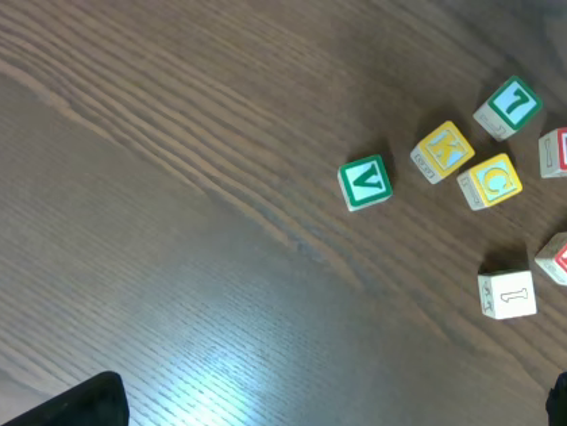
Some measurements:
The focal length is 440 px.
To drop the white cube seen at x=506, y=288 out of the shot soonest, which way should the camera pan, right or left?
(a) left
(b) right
(a)
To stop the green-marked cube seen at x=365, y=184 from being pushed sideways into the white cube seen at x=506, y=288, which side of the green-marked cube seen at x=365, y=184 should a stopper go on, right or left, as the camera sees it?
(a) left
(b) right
(b)
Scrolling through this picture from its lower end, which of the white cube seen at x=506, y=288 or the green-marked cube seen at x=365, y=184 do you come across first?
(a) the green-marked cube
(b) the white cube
(b)
